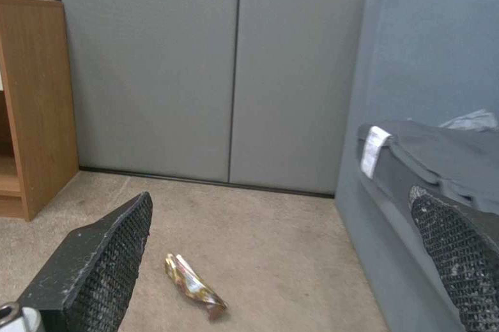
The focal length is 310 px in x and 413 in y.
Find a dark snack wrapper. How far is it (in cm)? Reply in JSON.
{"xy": [193, 285], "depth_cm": 70.2}
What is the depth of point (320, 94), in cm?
99.9
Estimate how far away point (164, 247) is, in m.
0.838
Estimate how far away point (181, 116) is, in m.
1.041
